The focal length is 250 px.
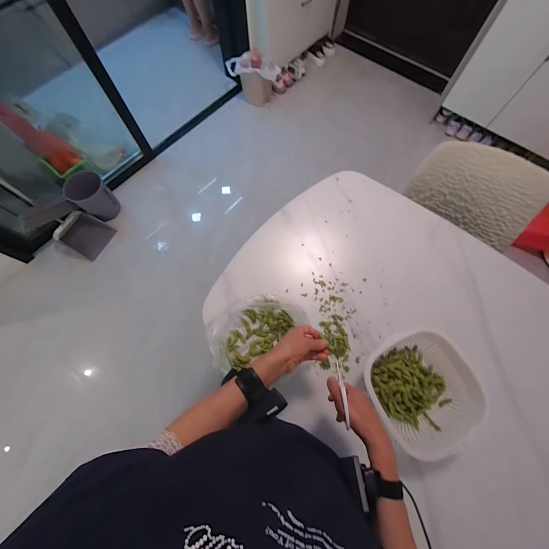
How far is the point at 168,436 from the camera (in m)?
0.333

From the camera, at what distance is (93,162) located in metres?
1.639

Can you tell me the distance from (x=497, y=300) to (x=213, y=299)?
2.577ft

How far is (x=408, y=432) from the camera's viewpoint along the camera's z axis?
603mm

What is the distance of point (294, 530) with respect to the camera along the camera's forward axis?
25.9 centimetres

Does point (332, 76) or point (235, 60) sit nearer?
point (235, 60)

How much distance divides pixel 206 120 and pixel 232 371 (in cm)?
201.2

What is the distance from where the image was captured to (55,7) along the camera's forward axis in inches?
41.11

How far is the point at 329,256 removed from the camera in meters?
0.771

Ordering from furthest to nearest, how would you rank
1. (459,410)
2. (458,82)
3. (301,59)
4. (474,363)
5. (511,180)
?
(301,59)
(458,82)
(511,180)
(474,363)
(459,410)

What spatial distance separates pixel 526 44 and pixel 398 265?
165.8 cm

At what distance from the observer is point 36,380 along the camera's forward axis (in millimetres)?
1343

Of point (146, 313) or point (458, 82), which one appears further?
point (458, 82)

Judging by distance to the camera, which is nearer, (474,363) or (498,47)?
(474,363)

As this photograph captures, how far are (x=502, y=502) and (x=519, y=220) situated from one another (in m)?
0.805

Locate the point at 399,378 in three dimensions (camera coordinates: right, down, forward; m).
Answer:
(0.298, 0.249, 0.607)

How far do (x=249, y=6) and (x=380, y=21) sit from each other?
1126 millimetres

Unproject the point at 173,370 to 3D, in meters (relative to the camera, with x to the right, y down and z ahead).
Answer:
(-0.572, 0.543, 1.439)

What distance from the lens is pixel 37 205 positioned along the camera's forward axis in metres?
1.338

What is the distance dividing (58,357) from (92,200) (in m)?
0.888

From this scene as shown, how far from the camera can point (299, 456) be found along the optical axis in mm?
406

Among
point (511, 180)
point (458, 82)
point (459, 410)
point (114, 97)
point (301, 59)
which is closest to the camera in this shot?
point (459, 410)

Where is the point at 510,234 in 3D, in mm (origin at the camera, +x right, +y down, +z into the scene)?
(809, -138, 875)
